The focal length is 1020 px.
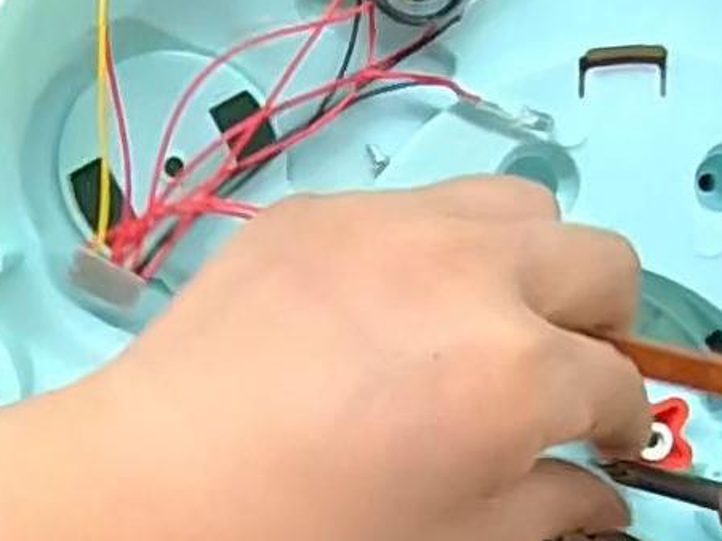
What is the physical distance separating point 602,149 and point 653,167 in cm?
1.4

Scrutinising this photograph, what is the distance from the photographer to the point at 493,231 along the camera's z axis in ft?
0.584

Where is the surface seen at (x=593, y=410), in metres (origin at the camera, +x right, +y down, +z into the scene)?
(0.040, 0.024, 0.175)

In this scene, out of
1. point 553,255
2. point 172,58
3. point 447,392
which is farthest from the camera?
point 172,58

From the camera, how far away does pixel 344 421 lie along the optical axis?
16.4 centimetres

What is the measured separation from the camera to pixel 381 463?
16.3 centimetres

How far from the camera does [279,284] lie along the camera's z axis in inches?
6.99

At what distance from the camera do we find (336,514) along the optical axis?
165 mm

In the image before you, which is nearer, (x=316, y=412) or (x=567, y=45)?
(x=316, y=412)

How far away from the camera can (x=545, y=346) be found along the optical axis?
0.164m

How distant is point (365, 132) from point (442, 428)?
0.108 metres

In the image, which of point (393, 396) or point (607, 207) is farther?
point (607, 207)

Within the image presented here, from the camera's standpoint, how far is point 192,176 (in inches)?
9.48

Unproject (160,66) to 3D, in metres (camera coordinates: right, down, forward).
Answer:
(-0.047, -0.048, 0.244)

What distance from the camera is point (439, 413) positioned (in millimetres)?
161

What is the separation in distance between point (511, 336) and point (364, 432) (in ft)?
0.092

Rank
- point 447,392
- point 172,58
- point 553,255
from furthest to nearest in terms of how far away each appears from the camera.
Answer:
point 172,58, point 553,255, point 447,392

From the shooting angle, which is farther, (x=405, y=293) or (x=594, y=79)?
(x=594, y=79)

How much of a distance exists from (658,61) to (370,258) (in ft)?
0.385

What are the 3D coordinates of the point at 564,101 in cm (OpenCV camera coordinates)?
(4.9, -4.1, 25.2)

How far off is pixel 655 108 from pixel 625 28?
0.068ft

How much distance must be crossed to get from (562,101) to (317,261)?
0.336ft

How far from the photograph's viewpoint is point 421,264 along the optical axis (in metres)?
0.169
